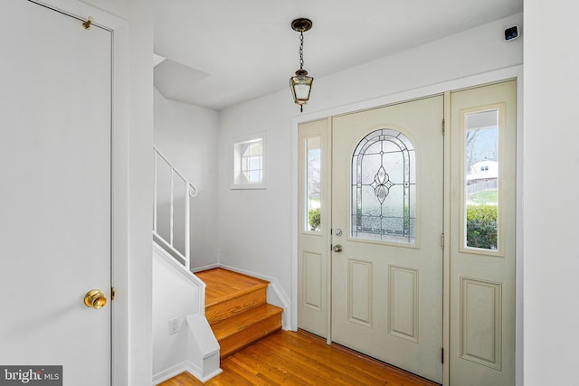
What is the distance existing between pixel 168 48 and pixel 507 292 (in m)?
3.00

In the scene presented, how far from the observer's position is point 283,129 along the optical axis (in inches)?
121

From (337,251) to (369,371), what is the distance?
38.2 inches

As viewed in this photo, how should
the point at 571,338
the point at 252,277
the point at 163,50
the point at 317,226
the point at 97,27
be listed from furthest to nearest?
the point at 252,277
the point at 317,226
the point at 163,50
the point at 97,27
the point at 571,338

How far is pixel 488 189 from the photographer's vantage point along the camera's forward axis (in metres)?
1.91

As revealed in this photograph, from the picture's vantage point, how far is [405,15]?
1.82m

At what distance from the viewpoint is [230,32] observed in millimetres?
2021

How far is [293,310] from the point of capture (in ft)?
9.65

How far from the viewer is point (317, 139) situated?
2811 mm

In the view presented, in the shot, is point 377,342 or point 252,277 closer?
point 377,342

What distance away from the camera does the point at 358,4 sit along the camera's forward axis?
172 centimetres

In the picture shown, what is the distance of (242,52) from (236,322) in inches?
96.4

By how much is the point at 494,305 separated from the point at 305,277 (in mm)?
1573

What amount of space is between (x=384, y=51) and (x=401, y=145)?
0.77 meters

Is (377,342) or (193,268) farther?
(193,268)

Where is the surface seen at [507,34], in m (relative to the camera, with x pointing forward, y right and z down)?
(1.76, 1.37, -0.99)

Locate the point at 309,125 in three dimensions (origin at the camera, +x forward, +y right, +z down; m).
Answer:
(2.85, 0.21, -0.69)

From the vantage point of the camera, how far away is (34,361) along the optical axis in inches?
39.2

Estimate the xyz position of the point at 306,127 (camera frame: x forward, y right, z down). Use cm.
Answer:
(288, 17, -68)

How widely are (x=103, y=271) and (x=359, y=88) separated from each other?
2.30 meters

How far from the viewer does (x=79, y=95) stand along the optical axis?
1.10 metres

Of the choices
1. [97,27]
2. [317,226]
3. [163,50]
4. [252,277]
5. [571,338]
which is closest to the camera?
[571,338]
